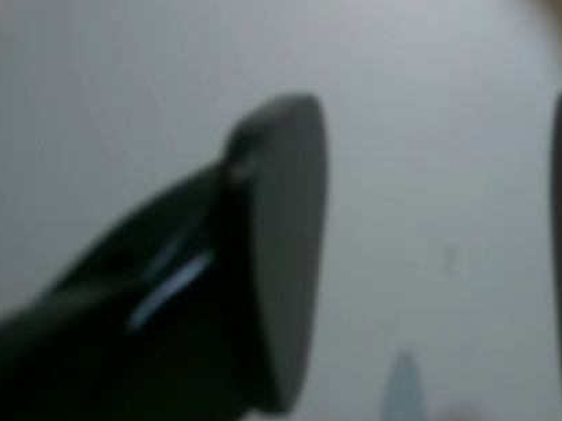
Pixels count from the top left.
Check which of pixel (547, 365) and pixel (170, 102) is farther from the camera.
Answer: pixel (170, 102)
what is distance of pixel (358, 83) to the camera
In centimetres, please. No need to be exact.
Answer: about 14 cm
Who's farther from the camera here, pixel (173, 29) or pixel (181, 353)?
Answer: pixel (173, 29)
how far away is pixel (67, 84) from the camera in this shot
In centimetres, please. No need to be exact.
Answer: about 16 cm
